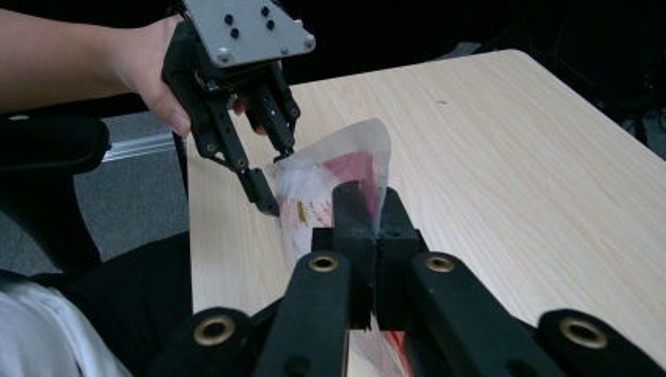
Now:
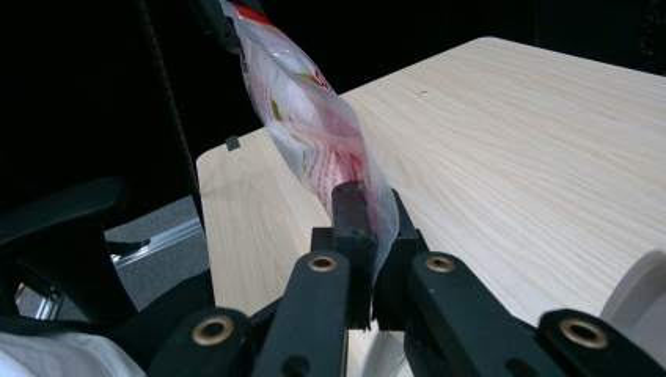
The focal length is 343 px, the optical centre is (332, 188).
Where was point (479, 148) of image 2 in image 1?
[483, 194]
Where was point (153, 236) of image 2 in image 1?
[115, 142]
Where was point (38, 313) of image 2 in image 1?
out of view
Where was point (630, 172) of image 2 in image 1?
[611, 267]
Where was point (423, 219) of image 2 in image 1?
hidden
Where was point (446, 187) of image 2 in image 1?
[443, 231]
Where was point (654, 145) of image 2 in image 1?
[639, 243]
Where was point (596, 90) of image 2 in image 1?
[606, 160]
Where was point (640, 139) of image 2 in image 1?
[629, 232]
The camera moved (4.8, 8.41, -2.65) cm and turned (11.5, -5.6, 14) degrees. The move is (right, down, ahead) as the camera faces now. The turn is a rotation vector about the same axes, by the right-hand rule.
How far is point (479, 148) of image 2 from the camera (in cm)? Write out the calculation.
Match in image 1: (483, 194)
Lens distortion: small
Without the rotation = (483, 194) rotated by (-11.5, 5.6, -14) degrees = (532, 222)
Parallax in y = 222 − 148 = 74 px
Pixels from centre = 222 − 188 = 34 px
Depth = (focal length × move down − pixels from centre × move ahead) ÷ parallax = (343 × 8.41 − 34 × (-2.65)) ÷ 74 = (2884.63 − (-90.1)) ÷ 74 = 2974.73 ÷ 74 = 40.2 cm
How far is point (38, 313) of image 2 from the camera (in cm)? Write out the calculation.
Match in image 1: out of view, so can't triangulate
Depth by eye ≈ 126.0 cm
